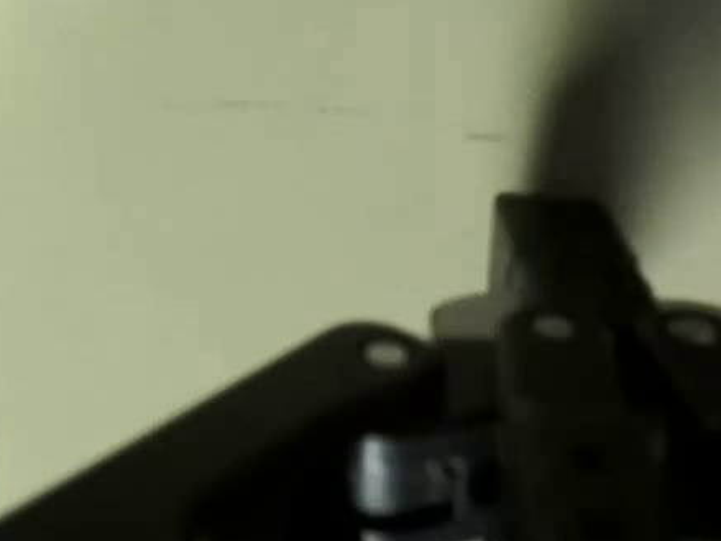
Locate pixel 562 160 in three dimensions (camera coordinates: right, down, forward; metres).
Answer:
(0.030, -0.017, 0.180)

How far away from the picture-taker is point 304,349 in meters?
0.12

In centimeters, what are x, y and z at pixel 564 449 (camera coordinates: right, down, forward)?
(1.6, 1.4, 10.0)

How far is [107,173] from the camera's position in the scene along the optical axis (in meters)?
0.20

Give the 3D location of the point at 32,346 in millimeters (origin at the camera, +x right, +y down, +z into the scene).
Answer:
(-58, 13, 210)

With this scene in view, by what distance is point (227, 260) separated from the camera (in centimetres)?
19.7

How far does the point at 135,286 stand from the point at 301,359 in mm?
87

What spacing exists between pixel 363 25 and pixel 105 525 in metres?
0.11

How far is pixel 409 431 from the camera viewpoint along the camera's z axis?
0.391 feet

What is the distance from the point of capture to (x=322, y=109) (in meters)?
0.19

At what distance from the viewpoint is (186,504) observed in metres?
0.10

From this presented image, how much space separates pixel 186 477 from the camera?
102 mm

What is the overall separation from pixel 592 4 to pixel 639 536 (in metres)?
0.10

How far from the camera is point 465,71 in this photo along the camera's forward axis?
0.594ft

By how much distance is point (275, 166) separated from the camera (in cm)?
19.2

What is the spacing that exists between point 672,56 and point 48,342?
0.11m

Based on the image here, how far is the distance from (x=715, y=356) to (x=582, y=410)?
0.084 feet
